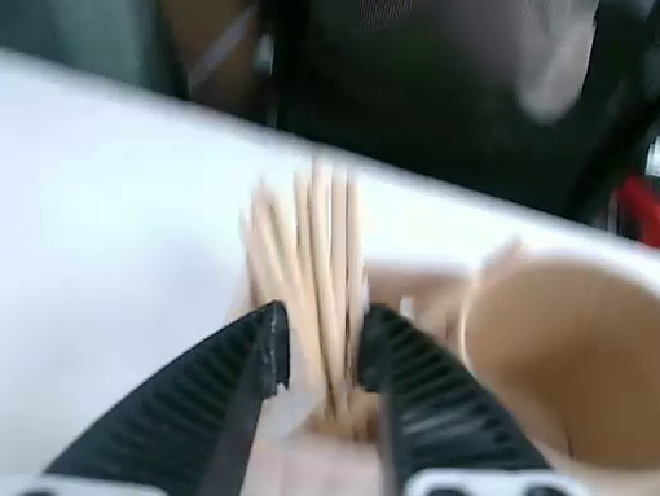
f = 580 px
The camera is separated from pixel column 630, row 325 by 207 millimetres.
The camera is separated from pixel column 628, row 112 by 602 millimetres.
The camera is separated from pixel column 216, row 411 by 99 millimetres.
